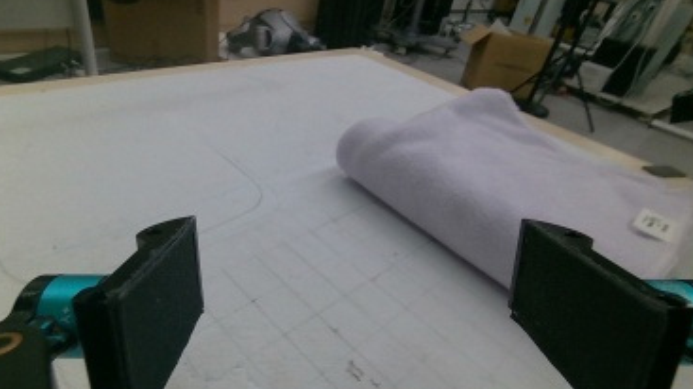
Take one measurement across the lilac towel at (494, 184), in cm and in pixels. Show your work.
Actual size: about 18.4 cm
Opposite edges: (362, 121), (668, 268)
Size in the image = sqrt((668 - 362)^2 + (268 - 121)^2) = 339 px
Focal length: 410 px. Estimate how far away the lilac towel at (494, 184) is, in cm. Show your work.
Distance = focal length * actual size / size in the image = 410 * 18.4 / 339 = 22.3 cm
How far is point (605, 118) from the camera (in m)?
2.66
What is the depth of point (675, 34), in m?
2.70
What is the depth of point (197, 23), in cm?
208.2
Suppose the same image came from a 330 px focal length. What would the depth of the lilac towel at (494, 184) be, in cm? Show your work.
Distance = focal length * actual size / size in the image = 330 * 18.4 / 339 = 17.9 cm
